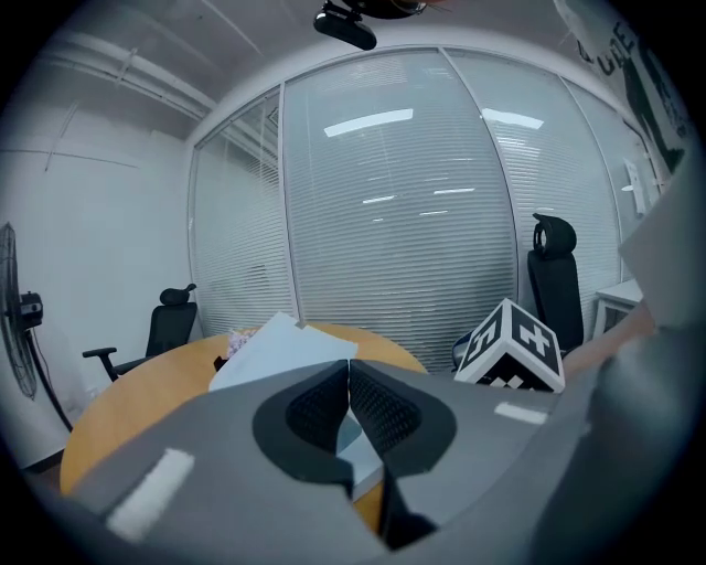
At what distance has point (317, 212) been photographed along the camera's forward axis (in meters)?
0.783

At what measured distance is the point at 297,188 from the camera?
0.796m

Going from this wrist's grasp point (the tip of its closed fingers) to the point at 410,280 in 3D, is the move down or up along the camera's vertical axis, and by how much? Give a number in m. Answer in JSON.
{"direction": "up", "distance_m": 0.044}

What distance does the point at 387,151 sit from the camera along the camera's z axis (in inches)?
26.01

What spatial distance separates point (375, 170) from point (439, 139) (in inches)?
13.91

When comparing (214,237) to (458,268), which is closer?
(458,268)

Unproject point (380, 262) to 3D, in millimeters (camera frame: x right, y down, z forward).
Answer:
(140, -75, 734)

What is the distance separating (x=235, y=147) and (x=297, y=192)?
0.771m

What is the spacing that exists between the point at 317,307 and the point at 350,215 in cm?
48.3

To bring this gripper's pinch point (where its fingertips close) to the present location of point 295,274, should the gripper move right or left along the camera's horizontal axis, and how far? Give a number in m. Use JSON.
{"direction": "left", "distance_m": 0.287}

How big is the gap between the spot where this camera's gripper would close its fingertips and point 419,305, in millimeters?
673

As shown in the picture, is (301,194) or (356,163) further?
(301,194)

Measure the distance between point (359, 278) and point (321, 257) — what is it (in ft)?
0.694

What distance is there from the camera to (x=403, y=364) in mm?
398

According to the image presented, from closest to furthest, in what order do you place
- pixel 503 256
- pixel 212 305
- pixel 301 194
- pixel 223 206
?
pixel 503 256 → pixel 301 194 → pixel 223 206 → pixel 212 305

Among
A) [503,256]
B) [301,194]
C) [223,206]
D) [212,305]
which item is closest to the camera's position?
[503,256]

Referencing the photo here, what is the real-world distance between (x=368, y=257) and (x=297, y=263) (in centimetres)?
37.3

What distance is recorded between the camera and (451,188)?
61.2 cm

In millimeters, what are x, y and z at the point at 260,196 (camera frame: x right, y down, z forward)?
(-518, -483, 858)

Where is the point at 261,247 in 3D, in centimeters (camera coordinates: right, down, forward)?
(-50.0, -18.0, 88.9)

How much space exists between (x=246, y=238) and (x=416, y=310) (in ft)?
3.386

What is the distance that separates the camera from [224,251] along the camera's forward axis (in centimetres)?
98.9

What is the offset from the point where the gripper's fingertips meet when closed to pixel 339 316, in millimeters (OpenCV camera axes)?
(-56, 133, 703)

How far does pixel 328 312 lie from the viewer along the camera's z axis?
828mm

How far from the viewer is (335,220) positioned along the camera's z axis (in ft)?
2.508

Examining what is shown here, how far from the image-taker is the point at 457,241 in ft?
2.081

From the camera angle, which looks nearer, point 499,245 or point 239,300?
point 499,245
